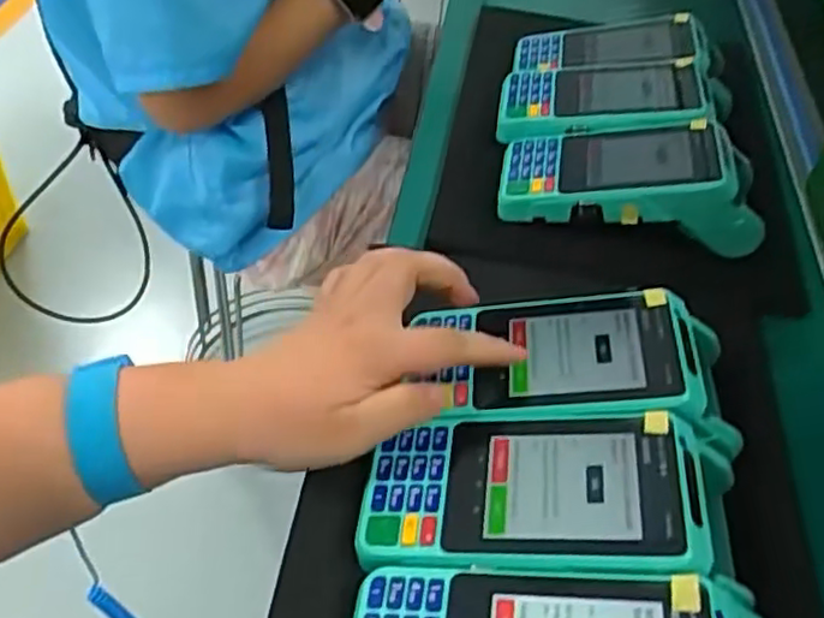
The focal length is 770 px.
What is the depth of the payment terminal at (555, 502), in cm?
35.1
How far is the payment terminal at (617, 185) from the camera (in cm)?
51.6
